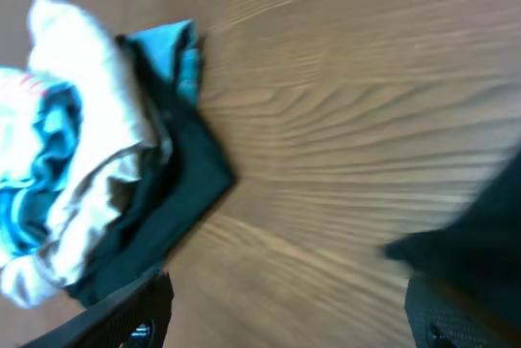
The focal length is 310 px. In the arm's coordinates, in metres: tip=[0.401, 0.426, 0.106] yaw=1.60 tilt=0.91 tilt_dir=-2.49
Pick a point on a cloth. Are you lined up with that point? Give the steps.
Cloth: pixel (31, 102)
Where the gripper would land, going straight down: (403, 275)
Gap right in the picture ≈ -0.266 m
Gap up in the picture ≈ 0.137 m
Picture right, in the arm's axes = (cos(yaw), sin(yaw)) = (cos(1.60), sin(1.60)) = (-0.029, 1.000)
Picture up, in the arm's axes = (-sin(yaw), cos(yaw)) = (-1.000, -0.029)
Move = gap right × picture right + gap up × picture up = -0.266 × (-0.029, 1.000) + 0.137 × (-1.000, -0.029) = (-0.129, -0.270) m
Target = tip + move = (0.401, 0.426) + (-0.129, -0.270) = (0.272, 0.156) m
Distance to move = √((-0.129)² + (-0.270)²) = 0.299 m
Lined up (within 0.02 m)? 0.299 ≥ 0.02, so no
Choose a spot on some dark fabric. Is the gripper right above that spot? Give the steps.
Dark fabric: pixel (515, 252)
Where the gripper would land, going straight down: (403, 275)
Gap right in the picture ≈ 0.054 m
Gap up in the picture ≈ 0.012 m
Picture right, in the arm's axes = (cos(yaw), sin(yaw)) = (cos(1.60), sin(1.60)) = (-0.029, 1.000)
Picture up, in the arm's axes = (-sin(yaw), cos(yaw)) = (-1.000, -0.029)
Move = gap right × picture right + gap up × picture up = 0.054 × (-0.029, 1.000) + 0.012 × (-1.000, -0.029) = (-0.014, 0.054) m
Target = tip + move = (0.401, 0.426) + (-0.014, 0.054) = (0.387, 0.480) m
Distance to move = √((-0.014)² + 0.054²) = 0.056 m
Lined up (within 0.02 m)? 0.056 ≥ 0.02, so no
